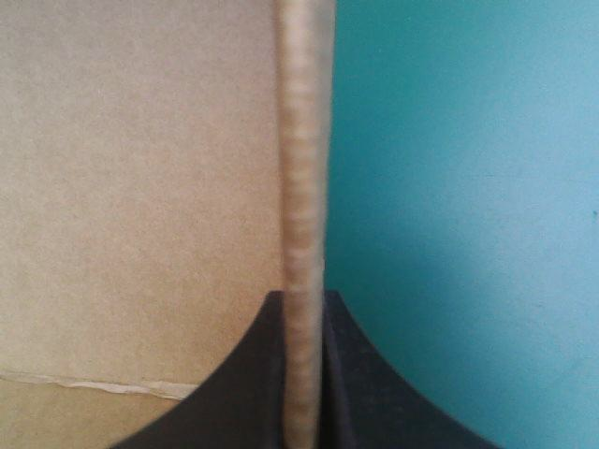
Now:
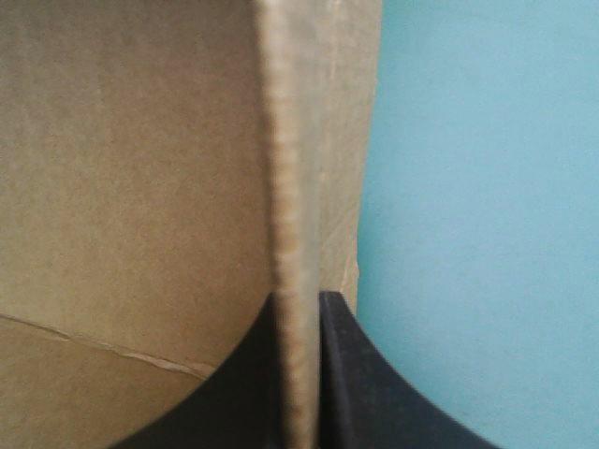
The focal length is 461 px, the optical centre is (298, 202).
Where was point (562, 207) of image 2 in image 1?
[523, 122]
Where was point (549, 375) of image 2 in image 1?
[484, 260]
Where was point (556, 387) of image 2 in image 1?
[489, 270]
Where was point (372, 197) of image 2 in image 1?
[360, 119]
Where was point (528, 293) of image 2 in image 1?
[478, 194]
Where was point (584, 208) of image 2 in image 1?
[543, 122]
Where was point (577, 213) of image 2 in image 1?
[535, 127]
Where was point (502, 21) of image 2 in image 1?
out of view
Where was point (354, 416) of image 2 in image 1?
on the gripper
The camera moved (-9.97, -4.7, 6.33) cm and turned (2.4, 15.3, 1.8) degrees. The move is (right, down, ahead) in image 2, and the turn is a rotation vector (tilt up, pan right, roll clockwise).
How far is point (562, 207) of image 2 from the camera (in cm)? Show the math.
Same point in image 1: (523, 122)
Lens distortion: small
With the camera's turn undone = (523, 122) rotated by (-2.4, -15.3, -1.8) degrees = (382, 143)
Disparity in x = 382 - 562 = -180 px
Pixels from centre = 382 - 298 = 84 px
Depth = (focal length × move right - pixels from centre × move ahead) / disparity = (461 × (-9.97) - 84 × 6.33) / (-180) = (-4596.17 - 531.72) / (-180) = -5127.89 / (-180) = 28.5 cm
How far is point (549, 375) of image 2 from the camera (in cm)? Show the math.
Same point in image 1: (484, 260)
Lens distortion: small
With the camera's turn undone = (484, 260) rotated by (-2.4, -15.3, -1.8) degrees = (354, 272)
Disparity in x = 354 - 549 = -195 px
Pixels from centre = 354 - 298 = 56 px
Depth = (focal length × move right - pixels from centre × move ahead) / disparity = (461 × (-9.97) - 56 × 6.33) / (-195) = (-4596.17 - 354.48) / (-195) = -4950.65 / (-195) = 25.4 cm
